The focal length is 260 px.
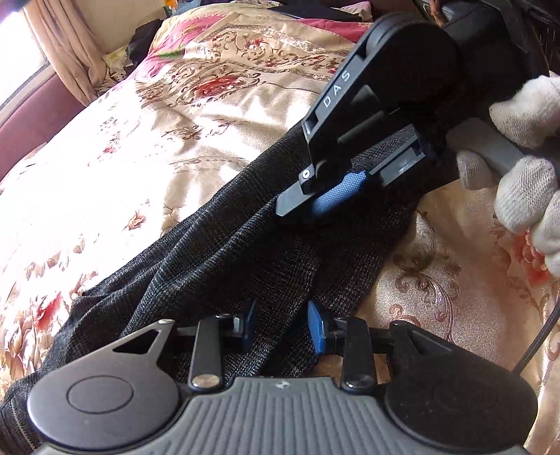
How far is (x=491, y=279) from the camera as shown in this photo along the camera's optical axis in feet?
0.496

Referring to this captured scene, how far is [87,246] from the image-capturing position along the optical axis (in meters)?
0.266

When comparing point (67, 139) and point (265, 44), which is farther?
point (67, 139)

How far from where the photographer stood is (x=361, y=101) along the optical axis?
0.101 meters

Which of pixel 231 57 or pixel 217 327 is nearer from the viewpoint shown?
pixel 217 327

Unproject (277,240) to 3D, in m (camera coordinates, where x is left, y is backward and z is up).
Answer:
(0.002, -0.171, 0.002)

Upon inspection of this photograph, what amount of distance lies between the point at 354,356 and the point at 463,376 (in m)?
0.035

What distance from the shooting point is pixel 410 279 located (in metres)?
0.167

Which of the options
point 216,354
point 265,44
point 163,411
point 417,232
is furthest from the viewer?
point 265,44

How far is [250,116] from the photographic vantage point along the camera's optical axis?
1.184 feet

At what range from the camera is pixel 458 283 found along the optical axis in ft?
0.506

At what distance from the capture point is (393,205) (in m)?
0.192

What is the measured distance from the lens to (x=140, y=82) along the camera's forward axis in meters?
0.579

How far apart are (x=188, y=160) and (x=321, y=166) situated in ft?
0.784

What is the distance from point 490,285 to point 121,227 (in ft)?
1.212

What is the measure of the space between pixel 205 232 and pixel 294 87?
1.055ft

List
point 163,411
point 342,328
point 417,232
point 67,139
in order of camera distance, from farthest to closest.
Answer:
point 67,139 → point 417,232 → point 342,328 → point 163,411

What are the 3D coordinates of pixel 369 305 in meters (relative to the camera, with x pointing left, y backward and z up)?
(-0.060, -0.165, -0.042)

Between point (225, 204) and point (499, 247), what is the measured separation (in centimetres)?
23.6

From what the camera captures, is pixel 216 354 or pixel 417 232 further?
pixel 417 232

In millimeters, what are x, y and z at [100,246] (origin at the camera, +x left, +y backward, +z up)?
(216, -261, -3)

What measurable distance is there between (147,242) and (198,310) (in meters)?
0.135

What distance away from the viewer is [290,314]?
15.1cm
